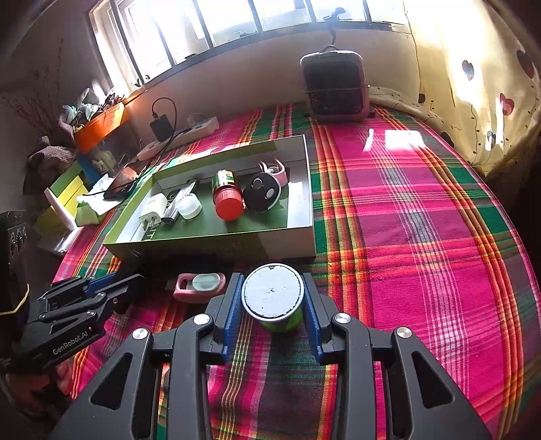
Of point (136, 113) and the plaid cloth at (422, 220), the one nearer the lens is the plaid cloth at (422, 220).
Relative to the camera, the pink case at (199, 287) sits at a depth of 14 centimetres.
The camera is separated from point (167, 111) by 54 centimetres.
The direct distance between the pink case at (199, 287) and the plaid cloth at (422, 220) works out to 20 centimetres.
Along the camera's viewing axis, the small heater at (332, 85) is 28 centimetres out.
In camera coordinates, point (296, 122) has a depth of 37 centimetres.
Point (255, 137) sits 36 centimetres from the camera.
